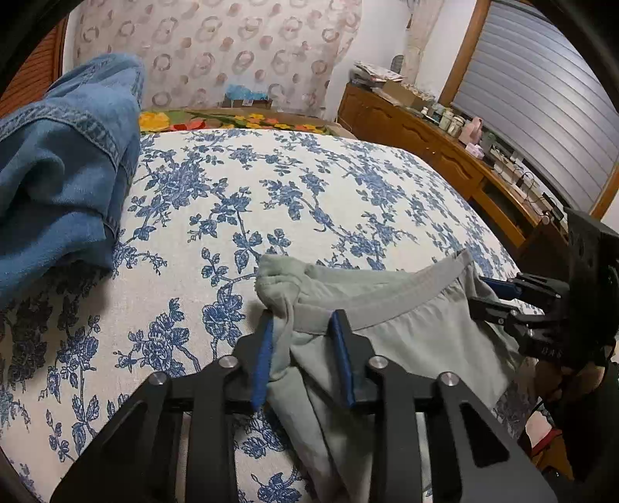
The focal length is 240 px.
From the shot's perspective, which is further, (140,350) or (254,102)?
(254,102)

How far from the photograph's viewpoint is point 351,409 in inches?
2.53

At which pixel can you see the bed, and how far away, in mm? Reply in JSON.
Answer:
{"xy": [310, 201], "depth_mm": 219}

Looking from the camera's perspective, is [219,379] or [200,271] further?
[200,271]

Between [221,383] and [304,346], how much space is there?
57 mm

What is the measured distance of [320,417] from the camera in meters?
0.094

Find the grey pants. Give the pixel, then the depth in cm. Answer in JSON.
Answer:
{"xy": [391, 329], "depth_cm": 14.2}

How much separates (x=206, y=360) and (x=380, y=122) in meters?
1.981

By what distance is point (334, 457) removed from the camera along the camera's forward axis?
3.15 inches

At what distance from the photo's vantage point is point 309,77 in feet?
5.274

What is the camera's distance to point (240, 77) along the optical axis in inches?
56.39

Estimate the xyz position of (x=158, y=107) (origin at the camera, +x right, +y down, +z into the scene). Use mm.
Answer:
(-1127, -1192, 1331)

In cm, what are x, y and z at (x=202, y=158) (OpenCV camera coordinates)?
(-10.9, -11.0, 22.6)

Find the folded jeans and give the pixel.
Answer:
[58, 186]

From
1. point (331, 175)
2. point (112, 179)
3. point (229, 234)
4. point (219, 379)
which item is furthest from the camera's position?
point (331, 175)

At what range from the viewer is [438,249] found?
23.1 cm

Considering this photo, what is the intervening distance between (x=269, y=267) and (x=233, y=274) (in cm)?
2.7

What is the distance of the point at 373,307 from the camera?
146 mm

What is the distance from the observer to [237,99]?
1.433 meters

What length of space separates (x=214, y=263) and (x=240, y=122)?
3.675ft
